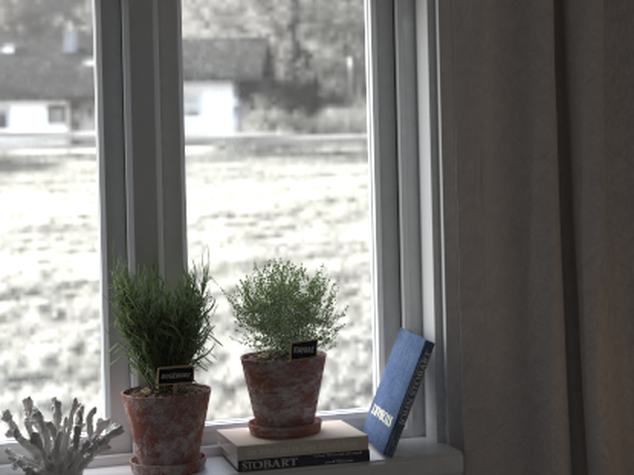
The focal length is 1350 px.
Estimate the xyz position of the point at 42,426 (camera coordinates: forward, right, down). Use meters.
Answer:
(2.32, -0.46, 0.32)

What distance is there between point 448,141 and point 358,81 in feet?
0.74

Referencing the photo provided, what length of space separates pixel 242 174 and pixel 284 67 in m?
0.22

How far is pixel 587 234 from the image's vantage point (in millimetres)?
2435

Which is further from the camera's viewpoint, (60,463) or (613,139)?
(613,139)

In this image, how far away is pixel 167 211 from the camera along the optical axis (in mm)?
2497

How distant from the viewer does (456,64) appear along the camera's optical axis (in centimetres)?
243

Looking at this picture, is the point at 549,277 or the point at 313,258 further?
the point at 313,258

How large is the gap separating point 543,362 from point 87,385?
2.71ft

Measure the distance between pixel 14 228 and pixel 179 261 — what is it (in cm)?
30

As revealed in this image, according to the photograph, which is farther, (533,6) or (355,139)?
(355,139)

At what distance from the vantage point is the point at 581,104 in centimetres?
243

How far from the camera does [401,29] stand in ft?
8.44

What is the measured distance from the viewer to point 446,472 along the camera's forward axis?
2.47m

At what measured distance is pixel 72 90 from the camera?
8.09ft

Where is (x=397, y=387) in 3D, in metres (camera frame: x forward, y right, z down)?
(2.49, 0.15, 0.27)

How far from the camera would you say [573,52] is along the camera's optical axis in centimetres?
244

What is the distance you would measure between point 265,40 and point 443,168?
1.36 ft

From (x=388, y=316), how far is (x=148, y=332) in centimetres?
50

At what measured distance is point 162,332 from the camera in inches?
92.5

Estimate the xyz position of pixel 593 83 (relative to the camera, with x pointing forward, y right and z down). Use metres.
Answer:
(2.42, 0.50, -0.28)
